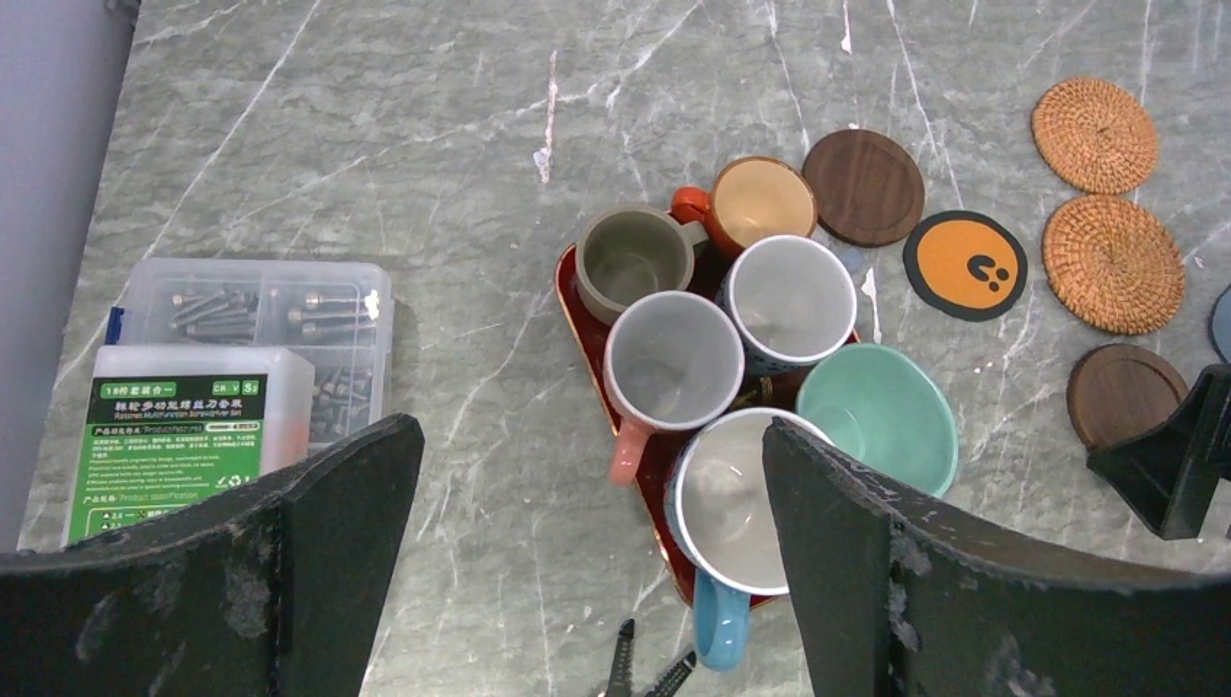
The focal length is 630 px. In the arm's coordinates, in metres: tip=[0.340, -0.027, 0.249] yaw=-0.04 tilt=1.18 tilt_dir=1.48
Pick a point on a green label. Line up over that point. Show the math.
Green label: pixel (169, 449)
Spot straight below the gripper: (557, 494)
Error right in the image ≈ -0.176 m
Error up in the image ≈ 0.010 m
Image right, in the arm's axes = (cos(yaw), sin(yaw)) = (cos(-0.04), sin(-0.04)) = (0.999, -0.040)
Image up, in the arm's axes = (-sin(yaw), cos(yaw)) = (0.040, 0.999)
Move = error right · image right + error up · image up = -0.176 · (0.999, -0.040) + 0.010 · (0.040, 0.999) = (-0.175, 0.017) m
Goal = tip + move = (0.340, -0.027) + (-0.175, 0.017) = (0.165, -0.010) m
Length of the move = √((-0.175)² + 0.017²) = 0.176 m
Already lined up (within 0.02 m)? 0.176 ≥ 0.02, so no
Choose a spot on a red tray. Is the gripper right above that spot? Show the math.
Red tray: pixel (767, 392)
Spot straight below the gripper: (557, 494)
Error right in the image ≈ 0.128 m
Error up in the image ≈ 0.064 m
Image right, in the arm's axes = (cos(yaw), sin(yaw)) = (cos(-0.04), sin(-0.04)) = (0.999, -0.040)
Image up, in the arm's axes = (-sin(yaw), cos(yaw)) = (0.040, 0.999)
Move = error right · image right + error up · image up = 0.128 · (0.999, -0.040) + 0.064 · (0.040, 0.999) = (0.130, 0.059) m
Goal = tip + move = (0.340, -0.027) + (0.130, 0.059) = (0.470, 0.032) m
Length of the move = √(0.130² + 0.059²) = 0.143 m
Lined up (within 0.02 m)? 0.143 ≥ 0.02, so no
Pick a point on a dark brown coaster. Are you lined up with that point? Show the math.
Dark brown coaster: pixel (861, 173)
Spot straight below the gripper: (557, 494)
Error right in the image ≈ 0.205 m
Error up in the image ≈ 0.223 m
Image right, in the arm's axes = (cos(yaw), sin(yaw)) = (cos(-0.04), sin(-0.04)) = (0.999, -0.040)
Image up, in the arm's axes = (-sin(yaw), cos(yaw)) = (0.040, 0.999)
Move = error right · image right + error up · image up = 0.205 · (0.999, -0.040) + 0.223 · (0.040, 0.999) = (0.214, 0.215) m
Goal = tip + move = (0.340, -0.027) + (0.214, 0.215) = (0.554, 0.188) m
Length of the move = √(0.214² + 0.215²) = 0.303 m
Lined up (within 0.02 m)? 0.303 ≥ 0.02, so no
